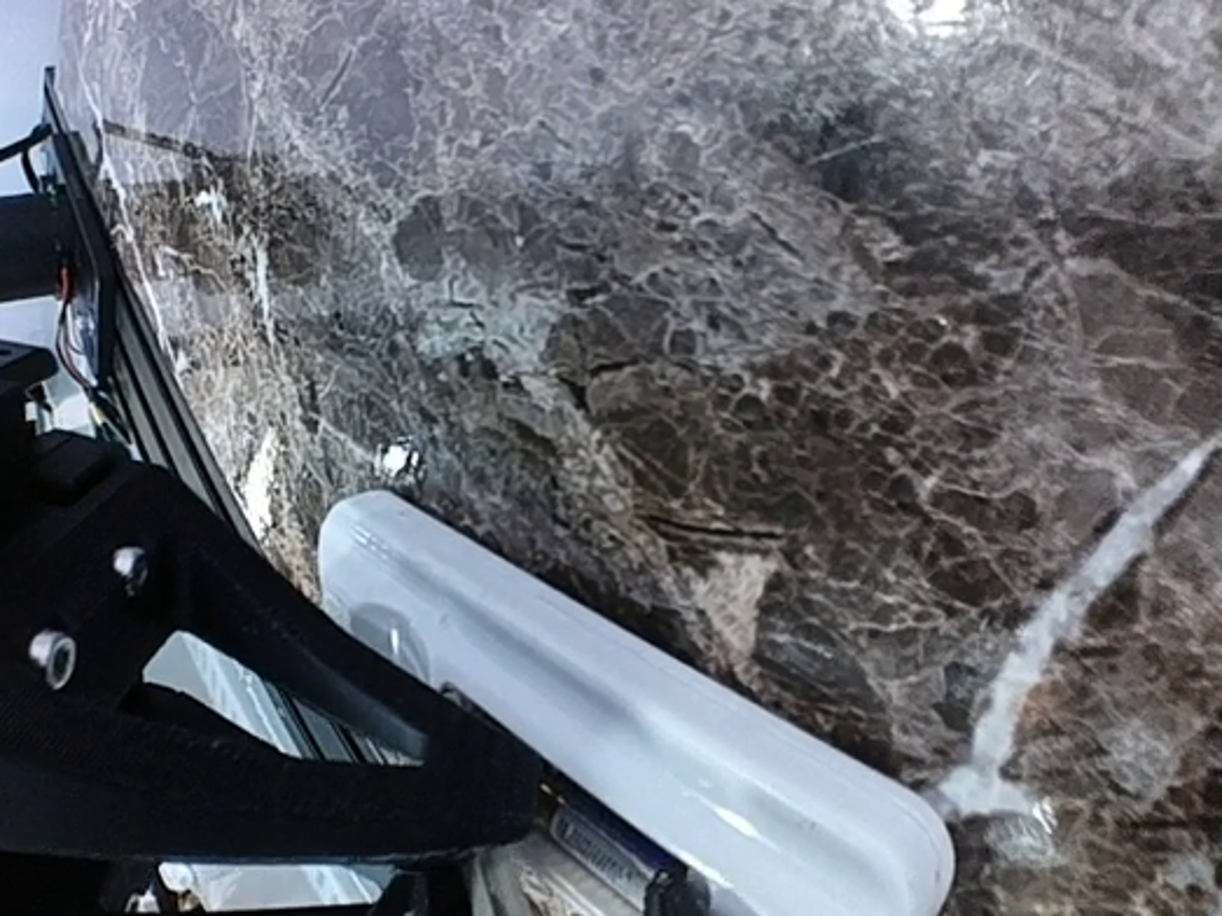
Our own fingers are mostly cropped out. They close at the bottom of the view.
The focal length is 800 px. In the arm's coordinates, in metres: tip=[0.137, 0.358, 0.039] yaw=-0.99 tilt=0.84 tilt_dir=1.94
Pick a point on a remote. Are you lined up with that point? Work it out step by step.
Remote: pixel (629, 723)
Where the gripper would land if it went straight down: (632, 843)
Error right in the picture: about -0.004 m
Error up in the picture: about 0.018 m
Picture right, in the arm's axes = (cos(yaw), sin(yaw)) = (cos(-0.99), sin(-0.99)) = (0.549, -0.836)
Picture up, in the arm's axes = (-sin(yaw), cos(yaw)) = (0.836, 0.549)
Move = error right * picture right + error up * picture up = -0.004 * (0.549, -0.836) + 0.018 * (0.836, 0.549) = (0.013, 0.013) m
New position = tip + move = (0.137, 0.358) + (0.013, 0.013) = (0.150, 0.371) m
Distance to move = sqrt(0.013^2 + 0.013^2) = 0.018 m
Lined up (within 0.02 m)? 0.018 < 0.02, so yes
